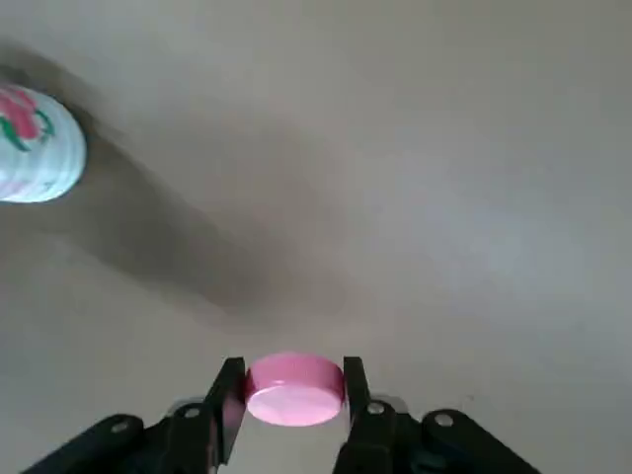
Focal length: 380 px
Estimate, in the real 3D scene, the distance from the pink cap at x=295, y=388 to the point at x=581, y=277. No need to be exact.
about 20 centimetres
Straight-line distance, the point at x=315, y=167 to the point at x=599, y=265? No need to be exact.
about 19 centimetres
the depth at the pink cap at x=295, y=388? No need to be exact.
about 14 centimetres
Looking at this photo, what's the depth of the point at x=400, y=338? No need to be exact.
about 25 centimetres
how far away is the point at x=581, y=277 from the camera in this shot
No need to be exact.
about 24 centimetres
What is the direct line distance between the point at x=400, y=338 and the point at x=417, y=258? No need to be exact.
about 5 centimetres
